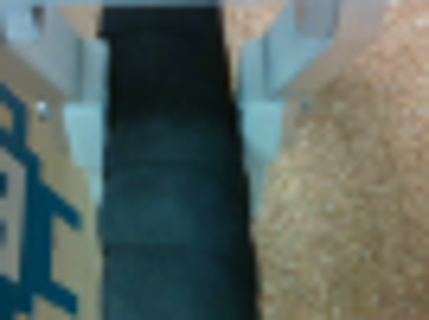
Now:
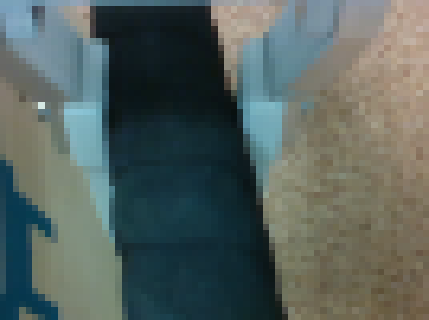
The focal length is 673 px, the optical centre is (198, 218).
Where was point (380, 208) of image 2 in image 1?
out of view
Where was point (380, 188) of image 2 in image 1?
out of view
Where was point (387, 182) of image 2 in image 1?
out of view
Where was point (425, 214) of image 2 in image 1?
out of view
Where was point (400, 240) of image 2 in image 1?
out of view
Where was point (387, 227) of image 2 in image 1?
out of view
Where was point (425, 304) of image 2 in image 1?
out of view
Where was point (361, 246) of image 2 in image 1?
out of view
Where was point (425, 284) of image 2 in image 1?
out of view
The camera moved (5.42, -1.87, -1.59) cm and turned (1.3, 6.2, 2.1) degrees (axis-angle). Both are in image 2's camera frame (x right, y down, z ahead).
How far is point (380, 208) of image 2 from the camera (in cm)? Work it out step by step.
Match in image 1: out of view, so can't triangulate
Estimated depth ≈ 27.4 cm
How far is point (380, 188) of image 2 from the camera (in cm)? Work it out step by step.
Match in image 1: out of view, so can't triangulate
Estimated depth ≈ 27.7 cm
